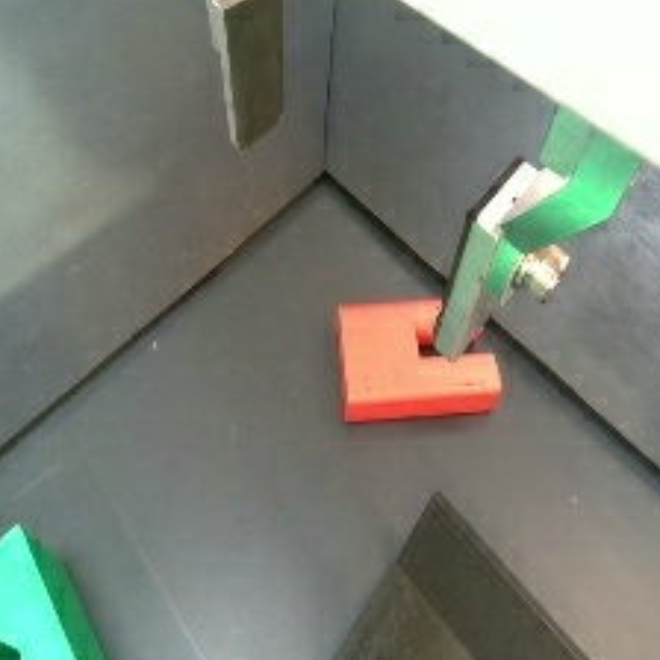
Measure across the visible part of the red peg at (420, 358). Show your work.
True span ≈ 9.9 cm
Edges: (339, 364), (489, 353)
Span in the image = √((489 − 339)² + (364 − 353)²) = 150 px
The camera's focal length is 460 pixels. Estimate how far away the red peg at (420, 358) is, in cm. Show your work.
Depth = focal length × true span ÷ span in the image = 460 × 9.9 ÷ 150 = 30.4 cm
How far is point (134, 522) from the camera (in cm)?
27.7
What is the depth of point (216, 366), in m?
0.328
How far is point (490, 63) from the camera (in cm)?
34.1
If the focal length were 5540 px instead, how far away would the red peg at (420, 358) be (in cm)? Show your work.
Depth = focal length × true span ÷ span in the image = 5540 × 9.9 ÷ 150 = 365.6 cm
